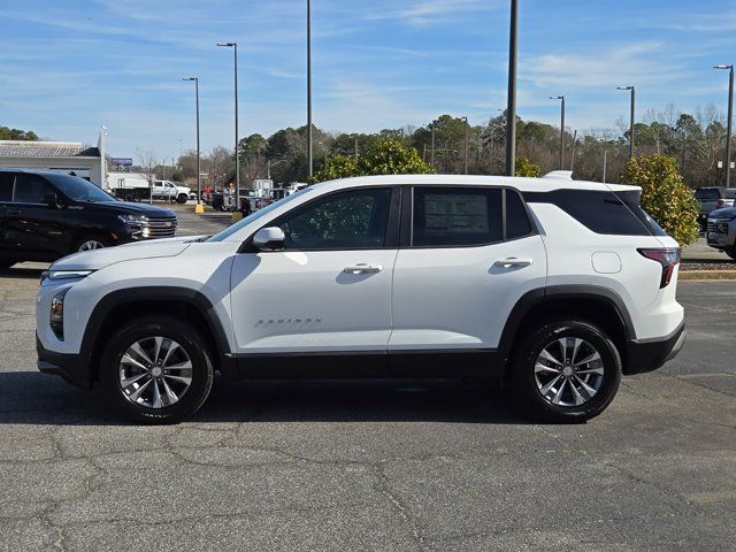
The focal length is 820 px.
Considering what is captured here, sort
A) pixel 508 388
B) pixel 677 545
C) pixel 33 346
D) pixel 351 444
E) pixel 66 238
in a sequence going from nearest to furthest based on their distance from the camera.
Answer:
pixel 677 545 < pixel 351 444 < pixel 508 388 < pixel 33 346 < pixel 66 238

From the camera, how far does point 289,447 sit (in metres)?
5.42

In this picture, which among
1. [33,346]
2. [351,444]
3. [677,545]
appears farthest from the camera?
[33,346]

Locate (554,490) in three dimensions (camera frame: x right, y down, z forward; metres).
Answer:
(1.07, 1.23, 4.71)

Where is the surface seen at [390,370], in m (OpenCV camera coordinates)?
(0.16, 0.68, 5.90)

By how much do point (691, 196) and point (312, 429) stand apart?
13.5 meters

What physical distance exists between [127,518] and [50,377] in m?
3.47

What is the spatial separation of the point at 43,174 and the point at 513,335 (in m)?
11.0

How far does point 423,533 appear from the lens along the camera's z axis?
410cm

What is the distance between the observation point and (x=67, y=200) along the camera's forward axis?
1406 cm

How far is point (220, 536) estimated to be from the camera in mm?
4008

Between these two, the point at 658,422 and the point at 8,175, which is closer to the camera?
the point at 658,422

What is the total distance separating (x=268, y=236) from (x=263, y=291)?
1.29 feet

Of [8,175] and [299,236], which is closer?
[299,236]

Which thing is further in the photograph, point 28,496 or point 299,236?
point 299,236

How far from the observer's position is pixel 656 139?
74.6 m

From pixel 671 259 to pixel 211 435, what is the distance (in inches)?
141

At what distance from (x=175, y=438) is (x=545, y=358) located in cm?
267

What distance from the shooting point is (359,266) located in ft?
19.0

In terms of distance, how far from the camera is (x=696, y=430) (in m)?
6.00

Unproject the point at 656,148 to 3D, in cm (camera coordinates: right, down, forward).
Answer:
(2646, -1167, 7562)

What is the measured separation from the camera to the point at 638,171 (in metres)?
17.0

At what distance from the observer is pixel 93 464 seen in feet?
16.5
